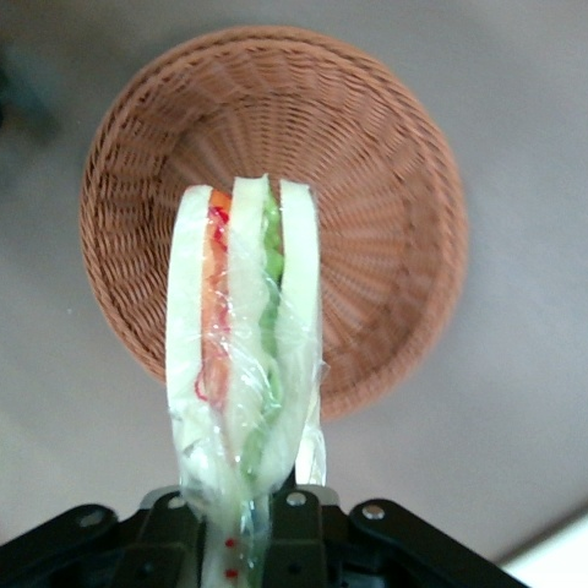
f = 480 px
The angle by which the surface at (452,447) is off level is 0 degrees.
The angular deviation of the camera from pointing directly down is 19 degrees.
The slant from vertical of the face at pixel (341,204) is 85 degrees.
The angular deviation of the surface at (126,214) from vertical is 32 degrees.
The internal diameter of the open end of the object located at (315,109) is 26.5 centimeters.
